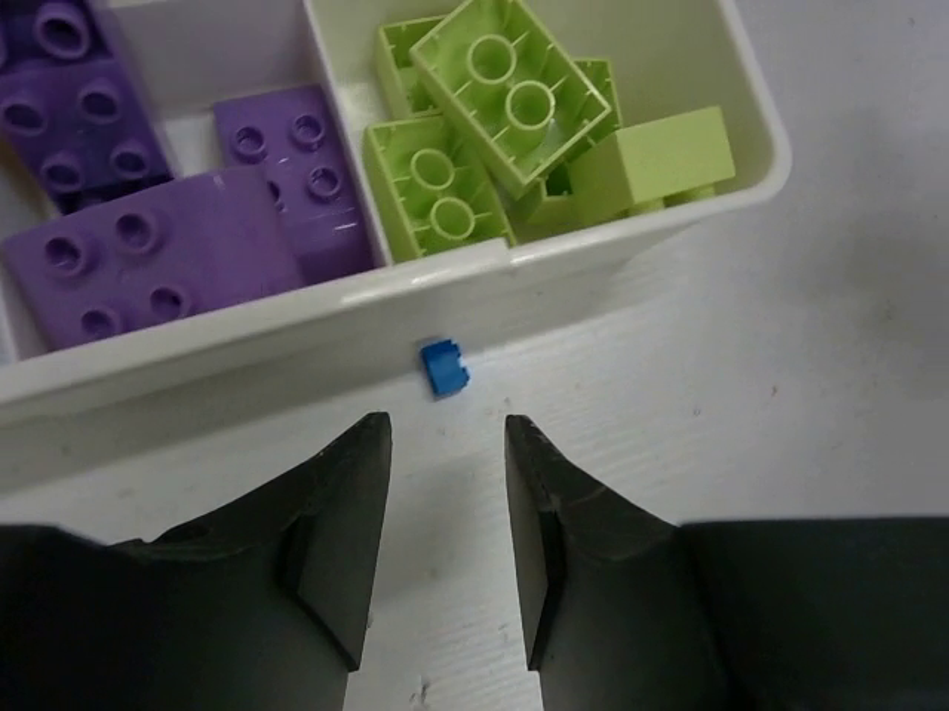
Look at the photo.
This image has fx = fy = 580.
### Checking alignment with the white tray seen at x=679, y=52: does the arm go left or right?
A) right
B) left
A

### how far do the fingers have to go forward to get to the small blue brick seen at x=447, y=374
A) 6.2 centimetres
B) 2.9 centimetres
B

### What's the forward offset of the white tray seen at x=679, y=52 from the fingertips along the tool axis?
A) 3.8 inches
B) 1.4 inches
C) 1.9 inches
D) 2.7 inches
A

